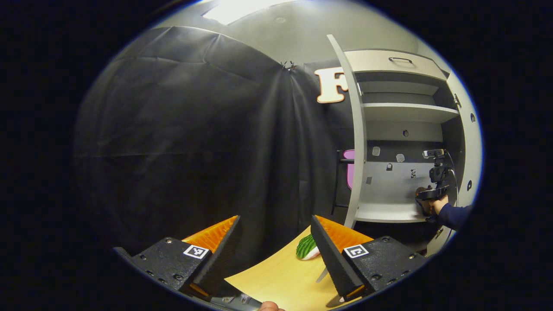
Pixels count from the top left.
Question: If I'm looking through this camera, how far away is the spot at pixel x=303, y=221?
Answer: 85.5 cm.

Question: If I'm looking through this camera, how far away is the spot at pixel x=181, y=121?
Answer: 31.5 cm.

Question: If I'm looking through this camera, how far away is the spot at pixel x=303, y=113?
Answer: 86.3 cm.

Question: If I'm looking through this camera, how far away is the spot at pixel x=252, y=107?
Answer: 56.3 cm.

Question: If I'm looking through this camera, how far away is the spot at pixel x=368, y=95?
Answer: 53.7 cm.

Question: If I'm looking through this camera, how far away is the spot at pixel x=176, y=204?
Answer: 30.9 cm.

